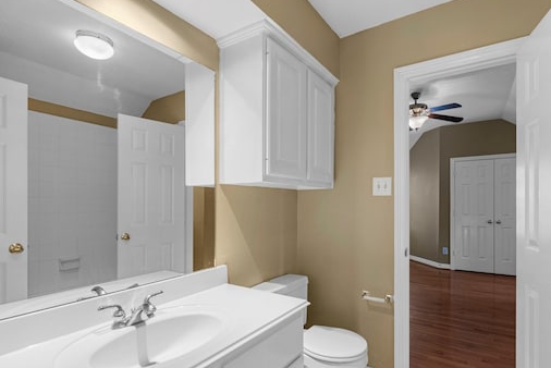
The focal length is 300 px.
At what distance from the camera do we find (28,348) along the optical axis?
3.04ft

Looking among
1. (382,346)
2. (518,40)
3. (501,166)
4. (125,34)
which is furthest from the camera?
(501,166)

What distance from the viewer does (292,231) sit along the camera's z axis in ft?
7.42

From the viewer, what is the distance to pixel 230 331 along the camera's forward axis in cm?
99

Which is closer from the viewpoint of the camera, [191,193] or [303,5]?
[191,193]

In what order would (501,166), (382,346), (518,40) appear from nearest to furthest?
1. (518,40)
2. (382,346)
3. (501,166)

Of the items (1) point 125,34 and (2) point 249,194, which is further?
(2) point 249,194

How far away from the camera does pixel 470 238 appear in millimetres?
4859

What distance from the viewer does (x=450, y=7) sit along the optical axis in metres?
1.79

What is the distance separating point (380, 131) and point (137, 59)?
146 centimetres

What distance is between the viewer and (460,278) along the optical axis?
14.6ft

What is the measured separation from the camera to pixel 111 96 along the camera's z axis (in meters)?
1.23

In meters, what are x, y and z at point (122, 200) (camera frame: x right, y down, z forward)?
(-0.61, 0.07, 1.24)

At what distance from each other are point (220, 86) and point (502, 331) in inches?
127

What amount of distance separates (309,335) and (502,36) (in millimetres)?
2054

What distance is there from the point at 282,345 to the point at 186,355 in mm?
435

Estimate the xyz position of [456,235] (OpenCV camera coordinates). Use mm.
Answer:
(3233, 921, 5021)

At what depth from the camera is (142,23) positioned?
1.33 m

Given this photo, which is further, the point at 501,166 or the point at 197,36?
the point at 501,166

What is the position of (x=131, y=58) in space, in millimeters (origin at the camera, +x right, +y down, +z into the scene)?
(-593, -519, 1317)

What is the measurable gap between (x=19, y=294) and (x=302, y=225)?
5.52ft

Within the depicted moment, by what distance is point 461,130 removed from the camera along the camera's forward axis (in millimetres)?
5095

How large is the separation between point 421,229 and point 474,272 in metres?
1.20
